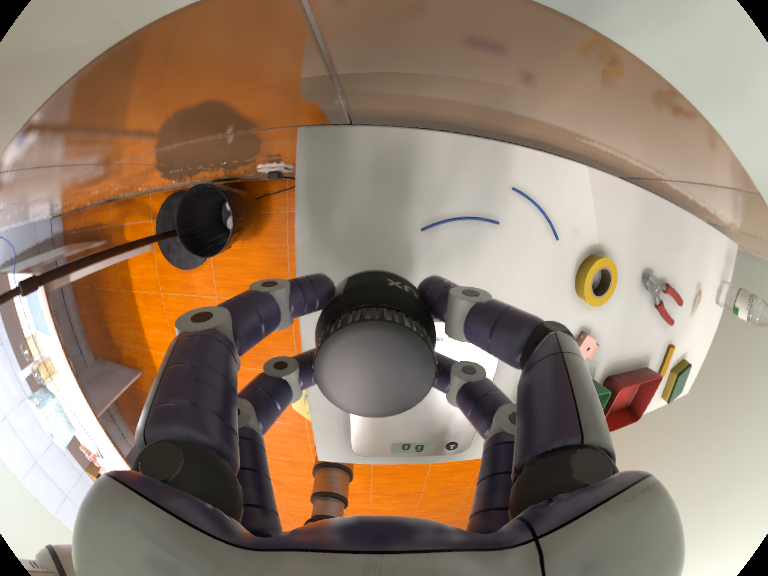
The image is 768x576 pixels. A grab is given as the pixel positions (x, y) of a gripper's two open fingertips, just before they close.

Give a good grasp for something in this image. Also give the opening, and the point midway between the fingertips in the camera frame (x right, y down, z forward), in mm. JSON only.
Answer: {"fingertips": [[652, 314], [669, 278]], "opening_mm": 68, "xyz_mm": [453, 14, 285]}

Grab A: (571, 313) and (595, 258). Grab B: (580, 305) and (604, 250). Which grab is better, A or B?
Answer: B

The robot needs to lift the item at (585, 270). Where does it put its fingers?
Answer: [[581, 308], [605, 247]]

